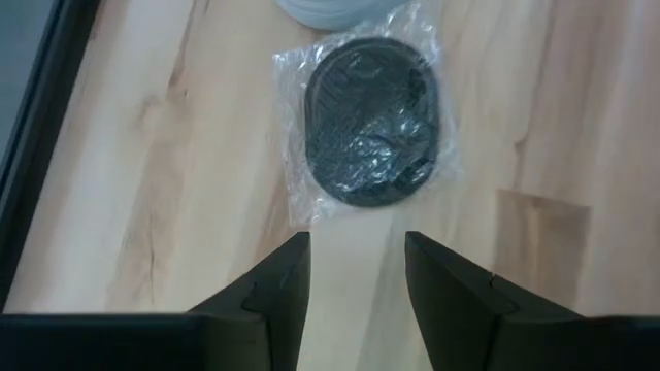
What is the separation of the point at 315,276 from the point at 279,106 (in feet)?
0.342

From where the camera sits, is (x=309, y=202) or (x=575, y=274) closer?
(x=575, y=274)

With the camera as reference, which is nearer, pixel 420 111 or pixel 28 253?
pixel 420 111

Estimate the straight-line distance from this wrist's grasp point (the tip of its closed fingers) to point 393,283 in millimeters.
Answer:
73

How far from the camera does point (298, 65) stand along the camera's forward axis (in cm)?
20.5

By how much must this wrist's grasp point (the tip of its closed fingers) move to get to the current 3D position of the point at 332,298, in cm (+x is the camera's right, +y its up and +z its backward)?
(-1.0, -4.0, -7.1)

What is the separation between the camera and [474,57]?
17.8 centimetres

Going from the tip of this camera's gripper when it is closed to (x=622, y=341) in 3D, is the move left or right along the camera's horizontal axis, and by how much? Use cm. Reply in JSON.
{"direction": "right", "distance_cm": 2.2}

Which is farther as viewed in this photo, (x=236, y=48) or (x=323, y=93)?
(x=236, y=48)

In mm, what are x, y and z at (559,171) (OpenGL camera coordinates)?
(109, 8, -158)

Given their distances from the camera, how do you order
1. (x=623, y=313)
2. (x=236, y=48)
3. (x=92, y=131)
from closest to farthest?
(x=623, y=313), (x=236, y=48), (x=92, y=131)

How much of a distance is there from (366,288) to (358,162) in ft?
0.219

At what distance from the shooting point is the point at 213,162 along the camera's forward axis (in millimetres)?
217

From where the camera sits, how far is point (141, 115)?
241 millimetres

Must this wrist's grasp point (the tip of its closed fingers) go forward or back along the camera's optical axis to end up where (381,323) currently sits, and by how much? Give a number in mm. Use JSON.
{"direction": "forward", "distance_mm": 62}

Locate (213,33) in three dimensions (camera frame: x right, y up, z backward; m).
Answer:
(-0.082, 0.108, -0.232)

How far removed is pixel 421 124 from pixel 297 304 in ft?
0.406

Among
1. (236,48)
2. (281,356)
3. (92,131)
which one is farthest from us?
(92,131)

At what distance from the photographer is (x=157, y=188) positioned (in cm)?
22.7

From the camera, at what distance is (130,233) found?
228 millimetres

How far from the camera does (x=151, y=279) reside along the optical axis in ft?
0.715

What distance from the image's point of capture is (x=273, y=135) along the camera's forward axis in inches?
8.09

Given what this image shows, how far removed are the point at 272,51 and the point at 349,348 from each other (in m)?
0.184

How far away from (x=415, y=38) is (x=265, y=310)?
0.580ft

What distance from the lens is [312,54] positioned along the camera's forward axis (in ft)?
0.663

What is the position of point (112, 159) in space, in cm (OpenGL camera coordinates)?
(-16.1, 2.2, -24.3)

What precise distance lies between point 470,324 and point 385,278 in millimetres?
110
